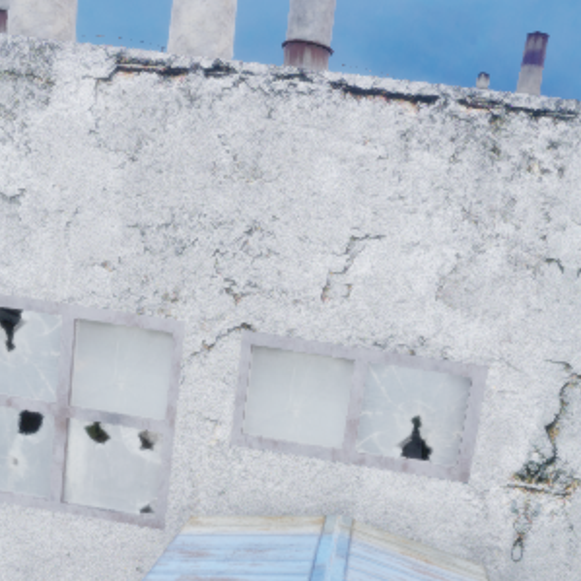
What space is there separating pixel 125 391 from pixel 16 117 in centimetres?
1245

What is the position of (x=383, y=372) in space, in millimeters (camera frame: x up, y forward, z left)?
(-2187, 16155, -2499)

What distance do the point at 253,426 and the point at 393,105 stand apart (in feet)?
32.9

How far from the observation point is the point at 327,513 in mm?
6878

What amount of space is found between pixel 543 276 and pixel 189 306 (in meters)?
3.81

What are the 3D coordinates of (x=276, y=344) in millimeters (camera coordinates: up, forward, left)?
(-621, 6886, 131)

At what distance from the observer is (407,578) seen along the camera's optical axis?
583 cm

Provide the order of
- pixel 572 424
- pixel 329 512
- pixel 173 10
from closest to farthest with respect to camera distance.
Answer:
1. pixel 572 424
2. pixel 329 512
3. pixel 173 10

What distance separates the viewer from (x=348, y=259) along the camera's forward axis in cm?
666

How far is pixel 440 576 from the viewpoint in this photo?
605cm

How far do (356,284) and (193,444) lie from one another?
2603 millimetres

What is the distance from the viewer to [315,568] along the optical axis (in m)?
5.64

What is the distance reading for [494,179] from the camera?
637 centimetres

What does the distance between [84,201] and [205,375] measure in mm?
2332

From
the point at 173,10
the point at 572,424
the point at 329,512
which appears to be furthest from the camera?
the point at 173,10

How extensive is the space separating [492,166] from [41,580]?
706 cm

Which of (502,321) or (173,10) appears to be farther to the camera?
(173,10)

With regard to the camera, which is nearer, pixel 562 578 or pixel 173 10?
pixel 562 578

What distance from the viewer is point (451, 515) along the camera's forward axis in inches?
262

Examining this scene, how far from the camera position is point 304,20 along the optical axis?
7218cm

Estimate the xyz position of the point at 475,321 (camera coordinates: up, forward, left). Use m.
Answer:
(-0.34, 6.48, -1.98)

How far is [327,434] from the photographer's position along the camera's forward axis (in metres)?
20.0
